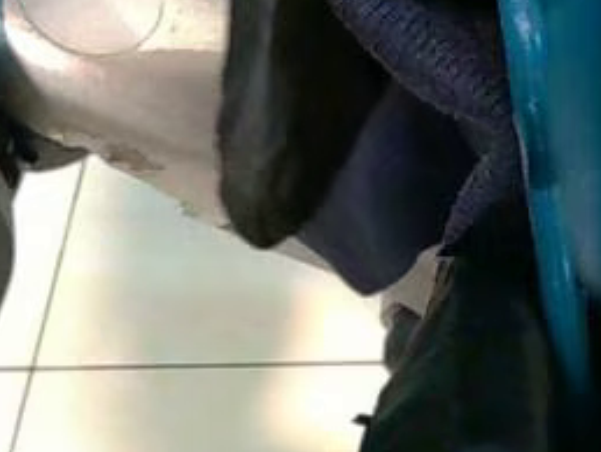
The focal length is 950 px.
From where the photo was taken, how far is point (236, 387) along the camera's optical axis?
927 millimetres

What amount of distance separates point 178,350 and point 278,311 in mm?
104

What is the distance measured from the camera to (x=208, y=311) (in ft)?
3.184

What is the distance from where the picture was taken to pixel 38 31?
1.053 ft

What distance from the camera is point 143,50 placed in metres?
0.325

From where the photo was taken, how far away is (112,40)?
1.065 feet

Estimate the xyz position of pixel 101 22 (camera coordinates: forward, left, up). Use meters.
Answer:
(0.325, 0.066, 0.069)

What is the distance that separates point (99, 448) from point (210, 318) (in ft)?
0.506

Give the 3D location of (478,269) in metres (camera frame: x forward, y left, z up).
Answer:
(0.078, -0.015, -0.004)

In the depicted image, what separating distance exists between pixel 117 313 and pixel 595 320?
955 millimetres

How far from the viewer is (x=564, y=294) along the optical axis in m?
0.071

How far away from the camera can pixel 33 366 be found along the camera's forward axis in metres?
1.009

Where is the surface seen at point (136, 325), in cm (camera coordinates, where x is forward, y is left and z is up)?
(98.9, 15.8, -9.6)

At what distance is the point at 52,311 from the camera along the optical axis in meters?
1.029

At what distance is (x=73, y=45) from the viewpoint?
322 mm
